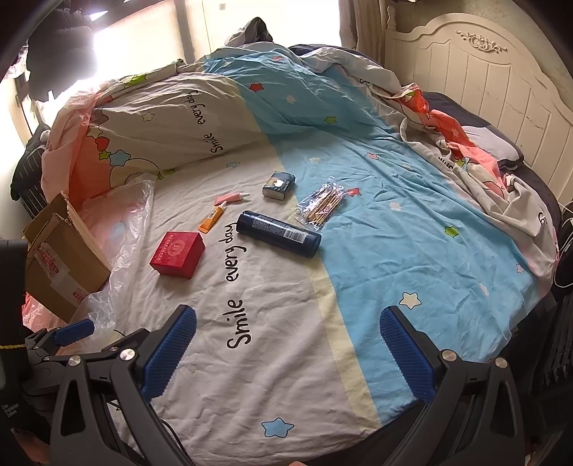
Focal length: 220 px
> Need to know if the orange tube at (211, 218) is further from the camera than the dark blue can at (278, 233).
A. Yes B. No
A. Yes
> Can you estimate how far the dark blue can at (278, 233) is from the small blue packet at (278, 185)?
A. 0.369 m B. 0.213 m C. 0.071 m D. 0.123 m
D. 0.123 m
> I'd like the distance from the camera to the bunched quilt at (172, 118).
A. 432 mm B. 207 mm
A. 432 mm
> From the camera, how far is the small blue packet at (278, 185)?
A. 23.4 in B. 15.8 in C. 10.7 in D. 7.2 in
B. 15.8 in
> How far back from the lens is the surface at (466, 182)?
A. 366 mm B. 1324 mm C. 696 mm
A. 366 mm
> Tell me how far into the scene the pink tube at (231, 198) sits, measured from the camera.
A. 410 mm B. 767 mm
A. 410 mm
